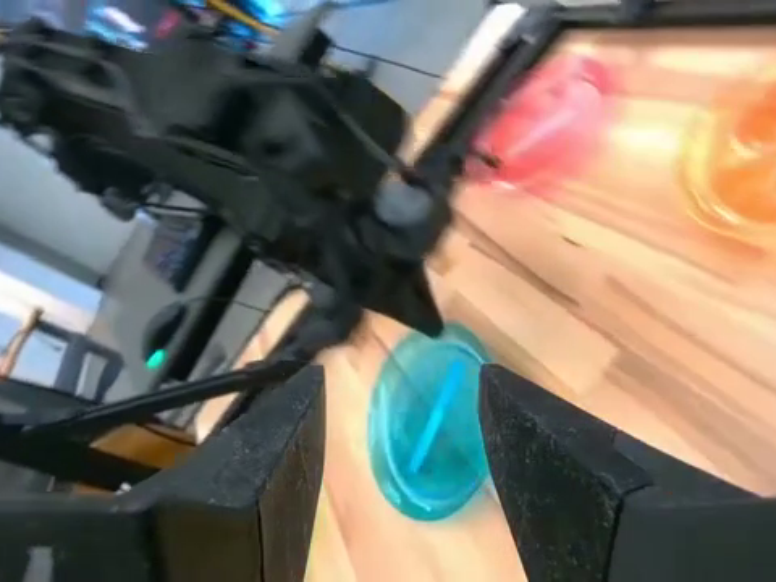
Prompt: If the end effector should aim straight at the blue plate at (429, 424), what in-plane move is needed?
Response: 4.8cm right, 20.2cm down

